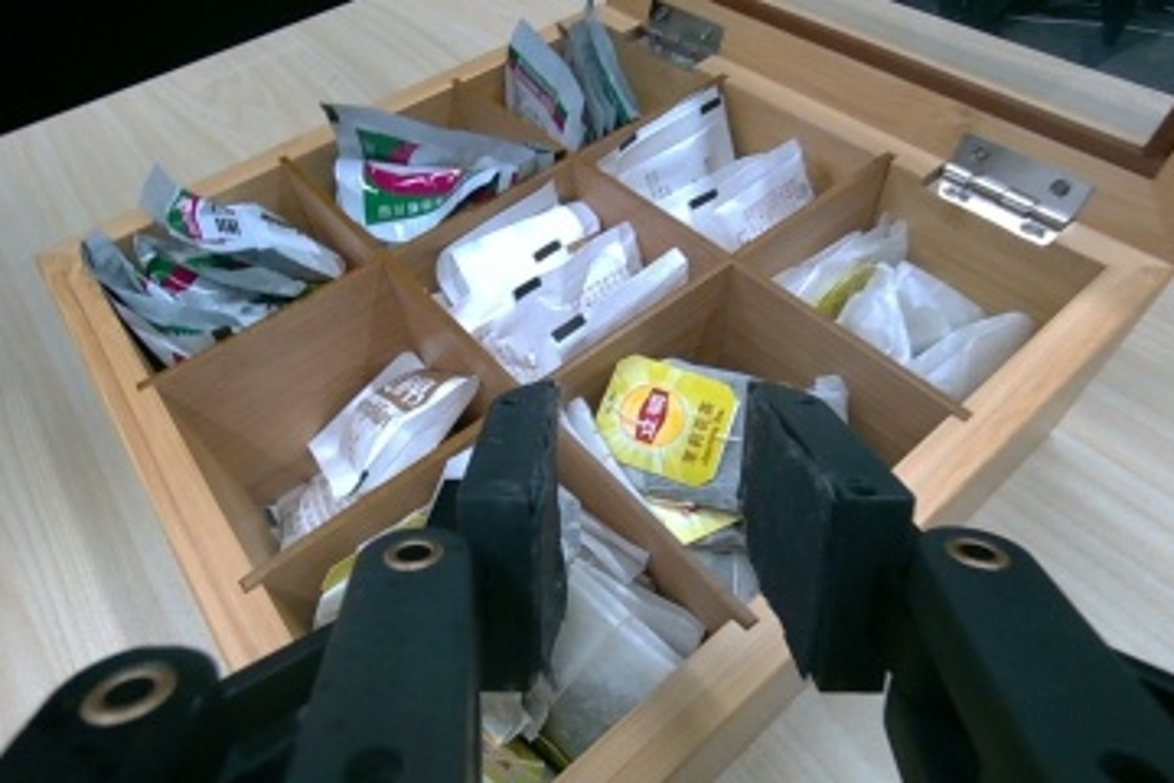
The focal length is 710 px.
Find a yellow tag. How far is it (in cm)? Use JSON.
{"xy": [663, 415], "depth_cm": 17.5}
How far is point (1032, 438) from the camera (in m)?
0.195
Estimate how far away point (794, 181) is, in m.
0.235
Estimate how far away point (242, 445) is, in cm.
20.7
